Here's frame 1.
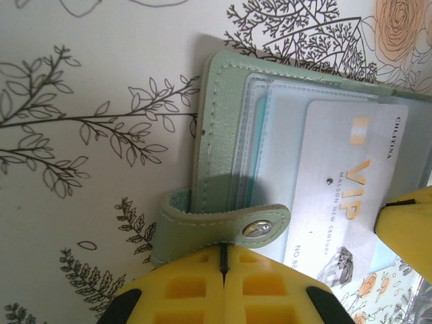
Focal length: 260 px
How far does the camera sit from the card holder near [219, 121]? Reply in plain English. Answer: In this image, the depth of the card holder near [219, 121] is roughly 0.077 metres.
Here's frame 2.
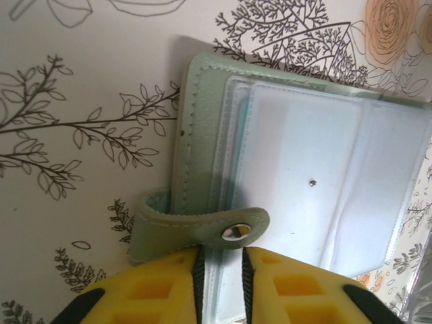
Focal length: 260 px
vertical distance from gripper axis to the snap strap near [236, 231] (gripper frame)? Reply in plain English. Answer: To line the gripper up with the snap strap near [236, 231] in its own frame, it must move 0.014 metres up.
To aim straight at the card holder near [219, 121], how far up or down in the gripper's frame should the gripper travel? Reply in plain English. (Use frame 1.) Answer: In the tool frame, the up-or-down offset from the tool line to the card holder near [219, 121] is 0.049 metres up.
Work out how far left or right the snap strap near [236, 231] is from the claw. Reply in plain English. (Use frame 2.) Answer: I need to move sideways to line up with the snap strap near [236, 231], and the move is 0.004 metres to the right.
